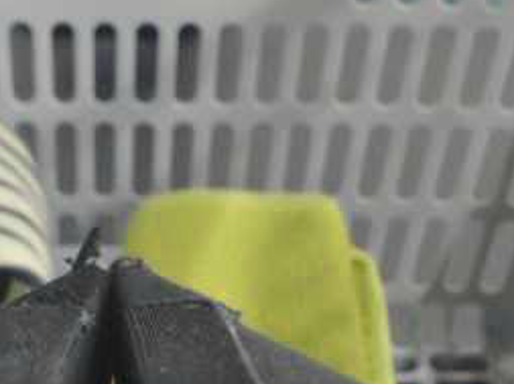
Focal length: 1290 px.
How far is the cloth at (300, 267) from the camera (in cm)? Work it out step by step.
Real span: about 9.2 cm
Endpoints: (161, 195), (386, 312)
Span in pixels = sqrt((386 - 161)^2 + (312 - 195)^2) = 254 px
Depth = focal length * real span / span in pixels = 1290 * 9.2 / 254 = 46.7 cm
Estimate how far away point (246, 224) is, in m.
0.457
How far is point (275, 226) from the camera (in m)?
0.457
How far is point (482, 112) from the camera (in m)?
0.493
